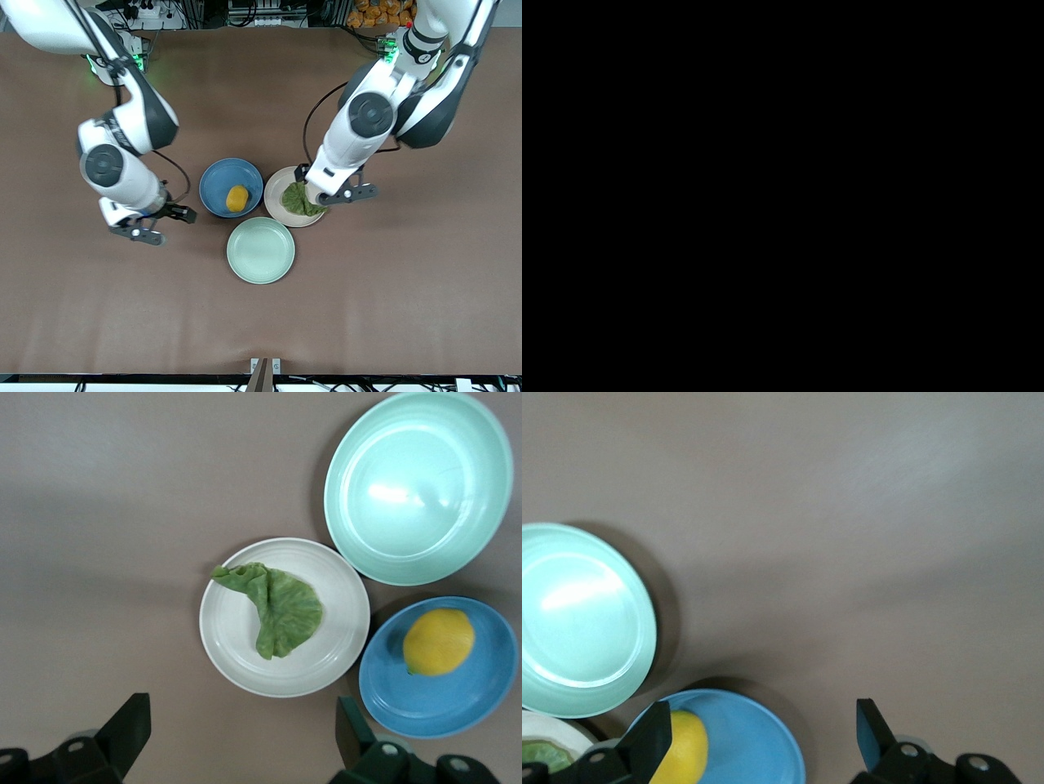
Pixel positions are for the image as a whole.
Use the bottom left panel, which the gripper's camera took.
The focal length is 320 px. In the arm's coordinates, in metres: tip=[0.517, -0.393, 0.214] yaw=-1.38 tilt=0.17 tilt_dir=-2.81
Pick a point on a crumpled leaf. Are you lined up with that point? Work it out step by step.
Crumpled leaf: at (277, 607)
Where the gripper would land: (249, 597)
Offset right in the image ≈ 0.032 m
Offset up in the image ≈ -0.010 m
Image right, in the arm's axes = (cos(yaw), sin(yaw)) = (cos(-1.38), sin(-1.38)) = (0.190, -0.982)
Image up, in the arm's axes = (-sin(yaw), cos(yaw)) = (0.982, 0.190)
Move = offset right × image right + offset up × image up = 0.032 × (0.190, -0.982) + (-0.010) × (0.982, 0.190) = (-0.004, -0.033) m
Target = tip + move = (0.517, -0.393) + (-0.004, -0.033) = (0.513, -0.426) m
Distance to move = √((-0.004)² + (-0.033)²) = 0.033 m
Lined up (within 0.02 m)? 0.033 ≥ 0.02, so no
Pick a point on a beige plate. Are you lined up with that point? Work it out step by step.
Beige plate: at (326, 660)
Where the gripper would land: (249, 597)
Offset right in the image ≈ 0.094 m
Offset up in the image ≈ -0.085 m
Image right, in the arm's axes = (cos(yaw), sin(yaw)) = (cos(-1.38), sin(-1.38)) = (0.190, -0.982)
Image up, in the arm's axes = (-sin(yaw), cos(yaw)) = (0.982, 0.190)
Move = offset right × image right + offset up × image up = 0.094 × (0.190, -0.982) + (-0.085) × (0.982, 0.190) = (-0.066, -0.108) m
Target = tip + move = (0.517, -0.393) + (-0.066, -0.108) = (0.451, -0.501) m
Distance to move = √((-0.066)² + (-0.108)²) = 0.127 m
Lined up (within 0.02 m)? 0.127 ≥ 0.02, so no
